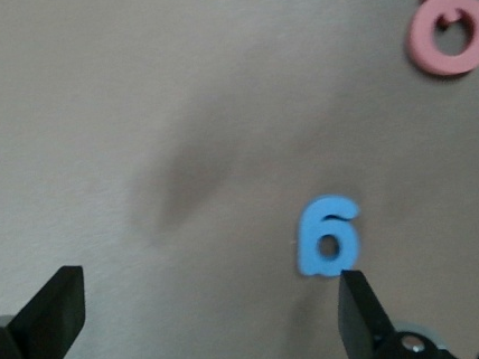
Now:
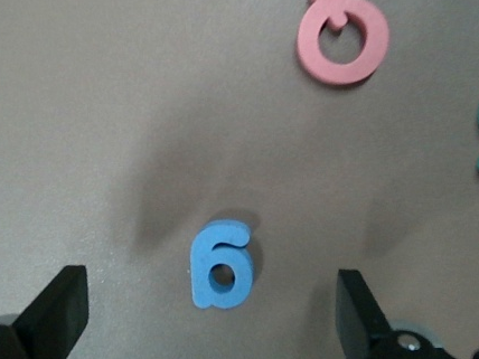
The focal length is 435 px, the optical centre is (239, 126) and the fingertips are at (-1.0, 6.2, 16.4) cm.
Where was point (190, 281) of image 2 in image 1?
[295, 251]
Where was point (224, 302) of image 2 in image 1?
[330, 270]
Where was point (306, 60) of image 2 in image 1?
[418, 51]
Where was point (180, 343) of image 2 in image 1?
[282, 310]
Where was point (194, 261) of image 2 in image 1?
[303, 231]
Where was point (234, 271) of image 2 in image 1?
[341, 241]
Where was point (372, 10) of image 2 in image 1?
out of view
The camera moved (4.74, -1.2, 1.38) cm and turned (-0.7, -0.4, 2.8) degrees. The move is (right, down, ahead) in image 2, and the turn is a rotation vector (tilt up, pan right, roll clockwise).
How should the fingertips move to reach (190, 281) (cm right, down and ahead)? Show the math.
Same point in image 1: (295, 251)
Lens distortion: small
Without the rotation = (295, 251) rotated by (0.7, 0.4, -2.8) degrees = (304, 242)
Parallax in x = 304 - 190 = 114 px
Pixels from centre = 304 - 239 = 65 px
Depth = (focal length * move right - pixels from centre * move ahead) / parallax = (435 * 4.74 - 65 * 1.38) / 114 = (2061.9 - 89.7) / 114 = 1972.2 / 114 = 17.3 cm
Right of the camera = (x - centre x) * depth / focal length = (190 - 239) * 17.3 / 435 = -1.9 cm
Down from the camera = (y - centre y) * depth / focal length = (281 - 126) * 17.3 / 435 = 6.2 cm
From the fingertips = (right, down, depth) - fingertips = (-1.9, 6.2, 17.3) - (-1.0, 6.2, 16.4) = (-0.9, 0.0, 0.9) cm
Between the fingers? maybe
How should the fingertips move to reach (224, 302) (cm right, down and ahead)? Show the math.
Same point in image 1: (330, 270)
Lens distortion: small
Without the rotation = (330, 270) rotated by (0.7, 0.4, -2.8) degrees = (340, 260)
Parallax in x = 340 - 224 = 116 px
Pixels from centre = 340 - 239 = 101 px
Depth = (focal length * move right - pixels from centre * move ahead) / parallax = (435 * 4.74 - 101 * 1.38) / 116 = (2061.9 - 139.38) / 116 = 1922.52 / 116 = 16.6 cm
Right of the camera = (x - centre x) * depth / focal length = (224 - 239) * 16.6 / 435 = -0.6 cm
Down from the camera = (y - centre y) * depth / focal length = (302 - 126) * 16.6 / 435 = 6.7 cm
From the fingertips = (right, down, depth) - fingertips = (-0.6, 6.7, 16.6) - (-1.0, 6.2, 16.4) = (0.4, 0.5, 0.2) cm
Between the fingers? yes
